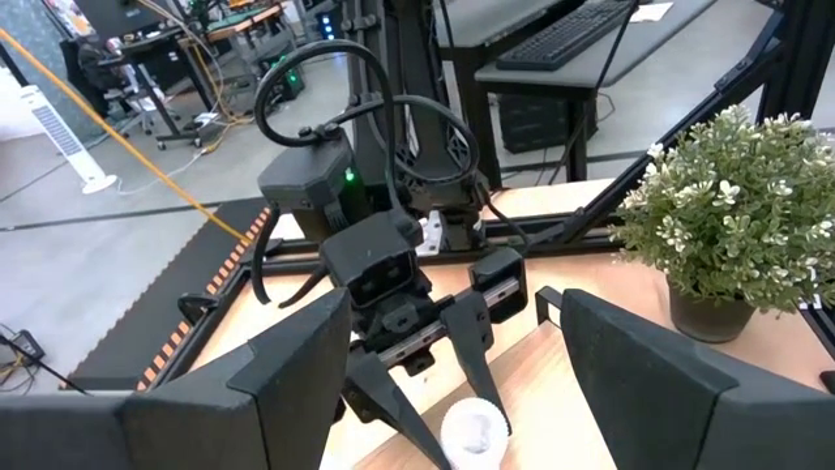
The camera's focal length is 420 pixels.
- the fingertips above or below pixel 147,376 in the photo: above
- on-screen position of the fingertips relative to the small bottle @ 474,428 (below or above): above
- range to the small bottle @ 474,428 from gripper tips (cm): 13.2
